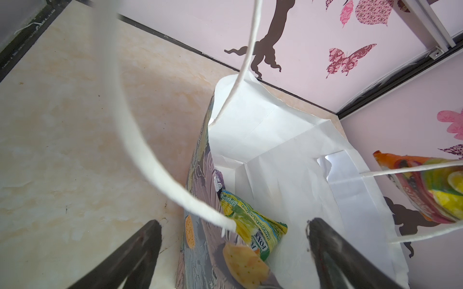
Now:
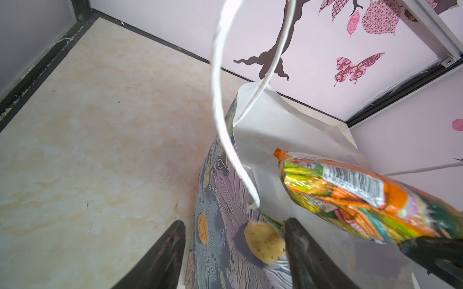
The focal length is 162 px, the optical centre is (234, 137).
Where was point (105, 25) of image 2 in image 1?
[80, 8]
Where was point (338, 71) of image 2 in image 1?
[330, 62]
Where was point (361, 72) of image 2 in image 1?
[353, 64]
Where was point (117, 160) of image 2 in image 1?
[98, 159]
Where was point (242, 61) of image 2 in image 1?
[233, 51]
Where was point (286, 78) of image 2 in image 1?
[279, 69]
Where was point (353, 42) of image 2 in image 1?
[346, 32]
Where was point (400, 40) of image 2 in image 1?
[392, 31]
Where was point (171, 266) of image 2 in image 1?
on the gripper
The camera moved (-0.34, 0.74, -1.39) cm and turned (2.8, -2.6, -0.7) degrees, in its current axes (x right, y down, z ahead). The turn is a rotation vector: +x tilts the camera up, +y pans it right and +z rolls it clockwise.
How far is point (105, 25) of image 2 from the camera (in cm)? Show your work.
In image 1: (80, 8)
Lens distortion: small, but non-square pixels can throw off triangulation
Depth by eye ≈ 44.9 cm
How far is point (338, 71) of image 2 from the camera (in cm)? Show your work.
In image 1: (330, 62)
Lens distortion: small
With the camera's turn undone = (330, 62) rotated by (-2.8, 2.6, 0.7) degrees = (339, 71)
Shift in x = 339 - 338 = 1 px, too small to triangulate
Depth by eye ≈ 68.3 cm
